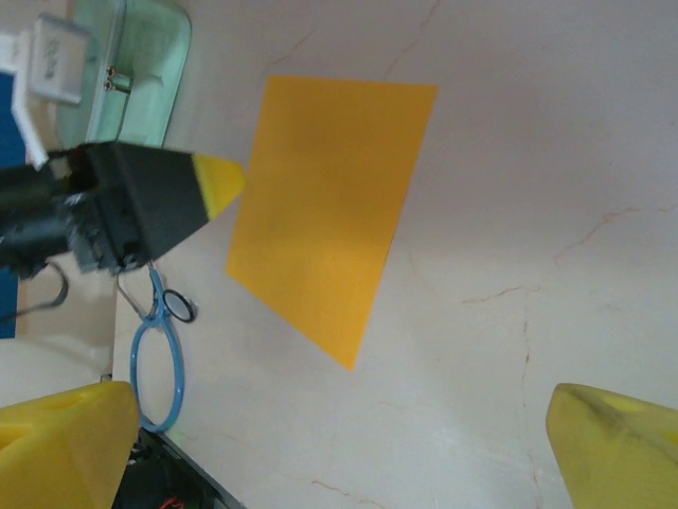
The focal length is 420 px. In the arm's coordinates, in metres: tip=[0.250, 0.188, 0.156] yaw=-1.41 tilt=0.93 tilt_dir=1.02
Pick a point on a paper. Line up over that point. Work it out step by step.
Paper: pixel (337, 142)
Where the gripper would land: (563, 346)
Error right in the image ≈ -0.151 m
Error up in the image ≈ 0.136 m
Image right, in the arm's axes = (cos(yaw), sin(yaw)) = (cos(-1.41), sin(-1.41)) = (0.160, -0.987)
Image up, in the arm's axes = (-sin(yaw), cos(yaw)) = (0.987, 0.160)
Move = error right × image right + error up × image up = -0.151 × (0.160, -0.987) + 0.136 × (0.987, 0.160) = (0.110, 0.171) m
Goal = tip + move = (0.250, 0.188) + (0.110, 0.171) = (0.360, 0.359) m
Distance to move = √(0.110² + 0.171²) = 0.203 m
Lined up already (within 0.02 m)? 0.203 ≥ 0.02, so no
